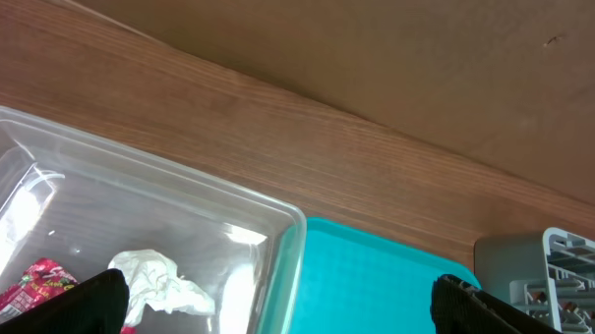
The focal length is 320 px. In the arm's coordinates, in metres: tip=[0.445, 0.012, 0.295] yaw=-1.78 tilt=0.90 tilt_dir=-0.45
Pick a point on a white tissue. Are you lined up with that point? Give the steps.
White tissue: pixel (158, 290)
Spot straight below the gripper: (205, 305)
Error right in the image ≈ -0.048 m
Error up in the image ≈ 0.012 m
Image right, in the arm's axes = (cos(yaw), sin(yaw)) = (cos(-1.78), sin(-1.78)) = (-0.208, -0.978)
Image up, in the arm's axes = (-sin(yaw), cos(yaw)) = (0.978, -0.208)
Move = error right × image right + error up × image up = -0.048 × (-0.208, -0.978) + 0.012 × (0.978, -0.208) = (0.022, 0.044) m
New position = tip + move = (0.445, 0.012) + (0.022, 0.044) = (0.467, 0.056) m
Length of the move = √(0.022² + 0.044²) = 0.049 m
Lined up (within 0.02 m)? 0.049 ≥ 0.02, so no
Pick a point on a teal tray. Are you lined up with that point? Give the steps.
Teal tray: pixel (369, 276)
Spot straight below the gripper: (205, 305)
Error right in the image ≈ 0.213 m
Error up in the image ≈ 0.039 m
Image right, in the arm's axes = (cos(yaw), sin(yaw)) = (cos(-1.78), sin(-1.78)) = (-0.208, -0.978)
Image up, in the arm's axes = (-sin(yaw), cos(yaw)) = (0.978, -0.208)
Move = error right × image right + error up × image up = 0.213 × (-0.208, -0.978) + 0.039 × (0.978, -0.208) = (-0.006, -0.216) m
New position = tip + move = (0.445, 0.012) + (-0.006, -0.216) = (0.439, -0.204) m
Length of the move = √((-0.006)² + (-0.216)²) = 0.216 m
Lined up (within 0.02 m)? 0.216 ≥ 0.02, so no
